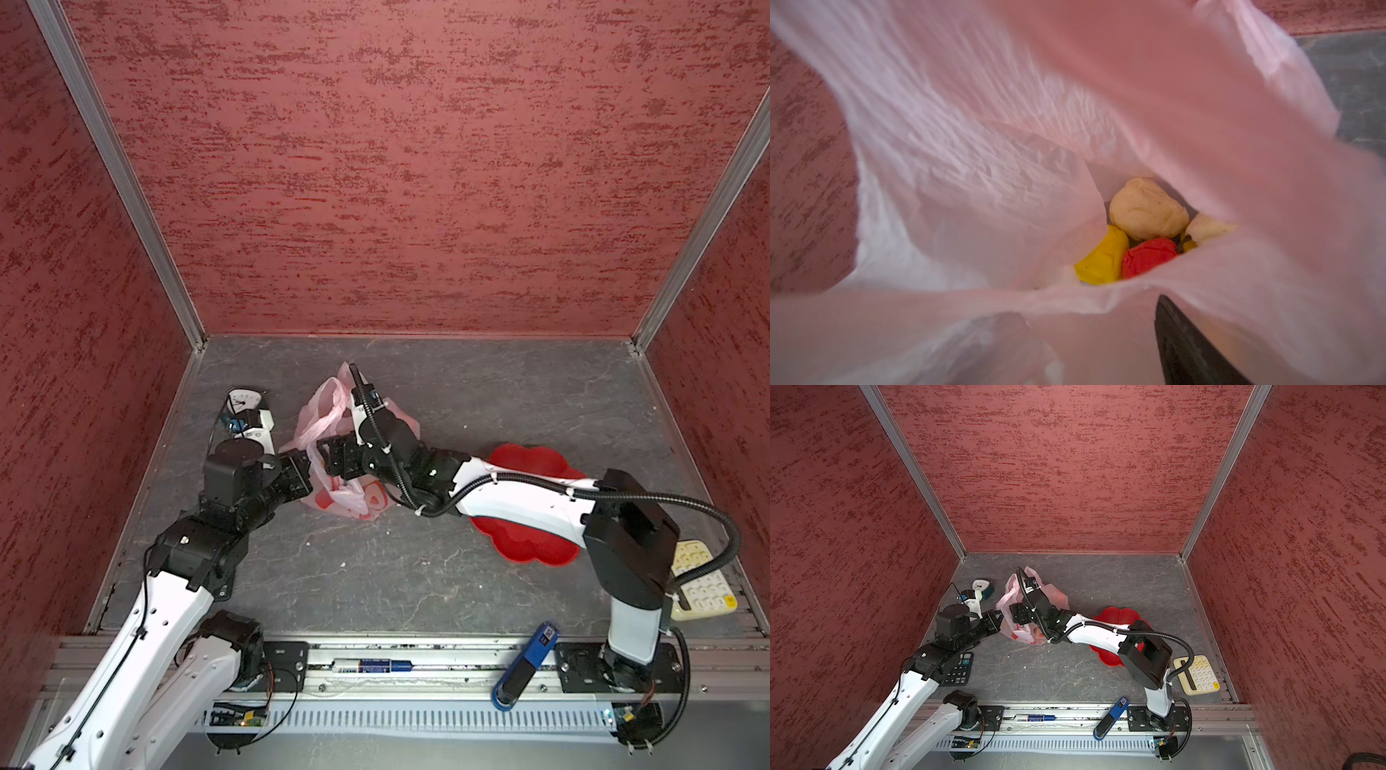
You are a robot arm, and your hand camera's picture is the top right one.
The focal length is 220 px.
Tell me the sideways offset of the red strawberry at x=1147, y=257 relative to the end effector. Round it. Tell me briefly.
Measured left/right from the fingertips, the red strawberry at x=1147, y=257 sits 7cm right.

distance camera the red strawberry at x=1147, y=257
Round it. Tell me briefly.
The red strawberry at x=1147, y=257 sits 21cm from the camera.

